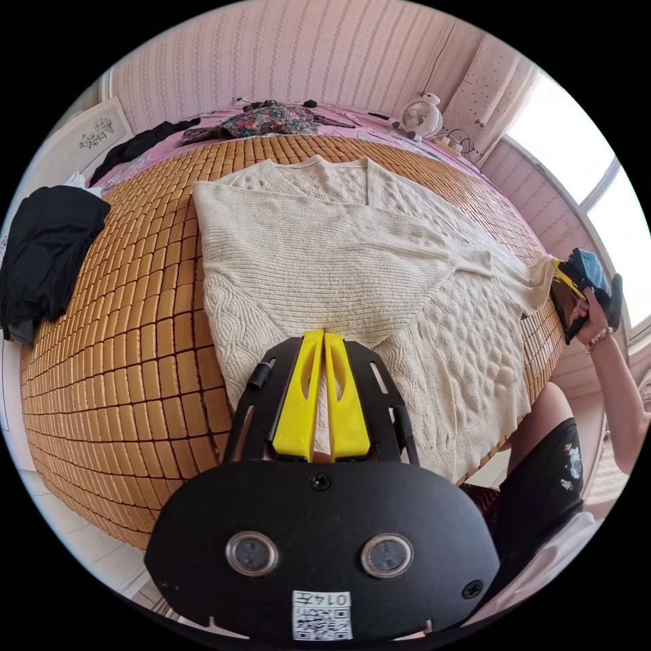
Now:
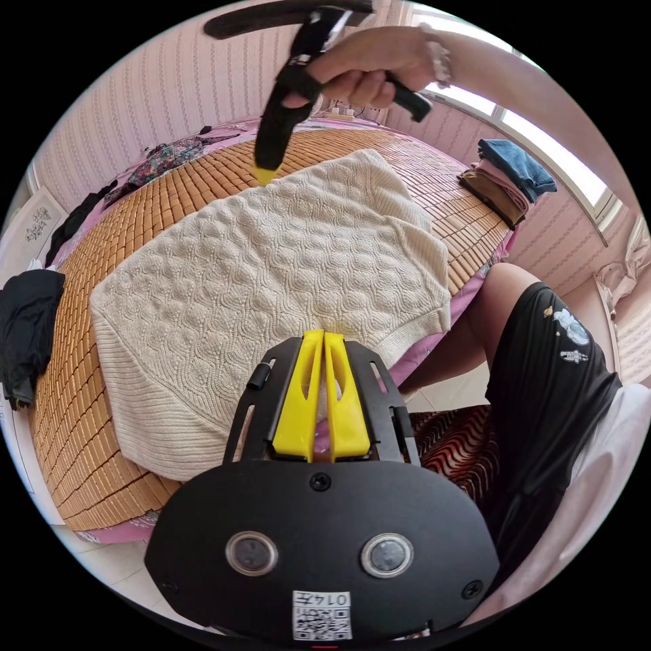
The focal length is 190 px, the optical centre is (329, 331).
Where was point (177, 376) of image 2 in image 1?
hidden
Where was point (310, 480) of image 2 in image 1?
on the gripper
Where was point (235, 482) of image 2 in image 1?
on the gripper
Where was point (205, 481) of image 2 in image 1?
on the gripper
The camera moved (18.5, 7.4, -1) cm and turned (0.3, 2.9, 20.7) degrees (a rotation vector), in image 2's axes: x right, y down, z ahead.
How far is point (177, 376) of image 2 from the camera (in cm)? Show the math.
In image 1: hidden, so can't triangulate
Depth ≈ 13.9 cm
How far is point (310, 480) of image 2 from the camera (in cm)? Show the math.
In image 1: it moves with the camera, so can't triangulate
Depth ≈ 4.6 cm
